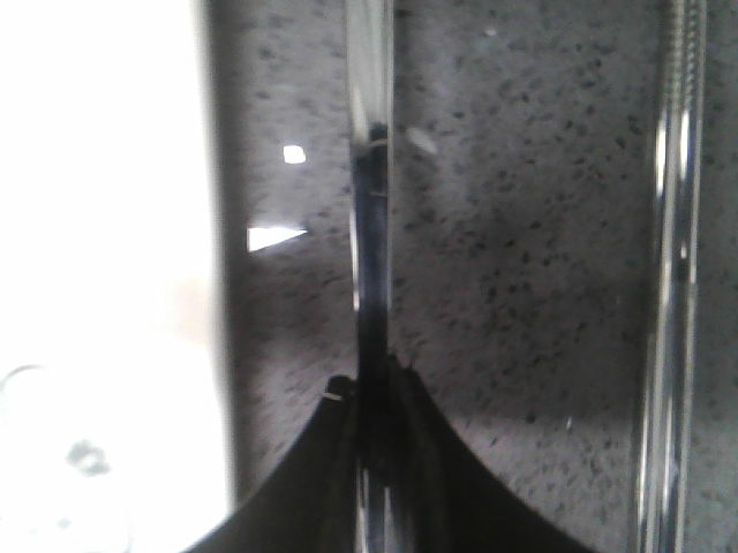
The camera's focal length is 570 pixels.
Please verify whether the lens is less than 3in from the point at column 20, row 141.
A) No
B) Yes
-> A)
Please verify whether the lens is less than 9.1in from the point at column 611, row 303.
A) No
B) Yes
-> B)
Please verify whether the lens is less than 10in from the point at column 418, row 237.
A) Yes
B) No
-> A)
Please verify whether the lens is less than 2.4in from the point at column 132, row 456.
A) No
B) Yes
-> A)
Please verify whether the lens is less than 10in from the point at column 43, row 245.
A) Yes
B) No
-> A)
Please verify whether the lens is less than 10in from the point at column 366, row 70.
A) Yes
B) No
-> A)
